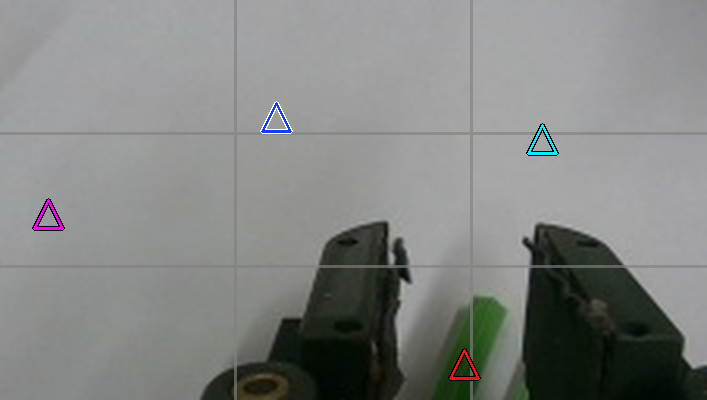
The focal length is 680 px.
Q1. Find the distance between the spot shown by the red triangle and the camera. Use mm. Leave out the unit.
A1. 115

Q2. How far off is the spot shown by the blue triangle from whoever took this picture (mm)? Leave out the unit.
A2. 145

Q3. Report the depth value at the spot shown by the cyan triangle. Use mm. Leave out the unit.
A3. 146

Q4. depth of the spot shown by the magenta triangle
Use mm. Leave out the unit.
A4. 131

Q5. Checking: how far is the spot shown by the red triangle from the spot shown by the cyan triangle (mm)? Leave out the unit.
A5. 56

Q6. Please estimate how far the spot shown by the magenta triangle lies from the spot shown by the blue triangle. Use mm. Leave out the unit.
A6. 48

